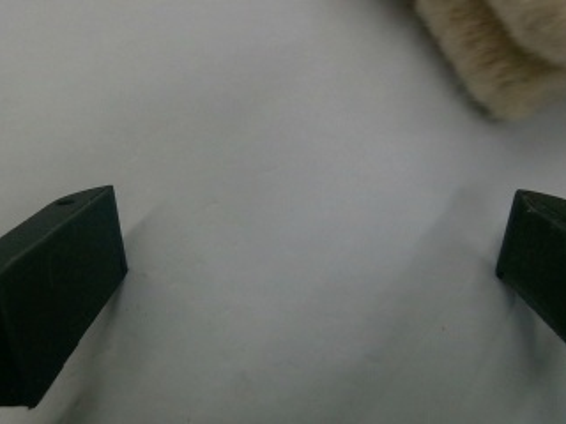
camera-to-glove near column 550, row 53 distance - 0.10 m
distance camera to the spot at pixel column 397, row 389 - 0.09 m
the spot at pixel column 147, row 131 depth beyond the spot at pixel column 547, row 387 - 0.03 m
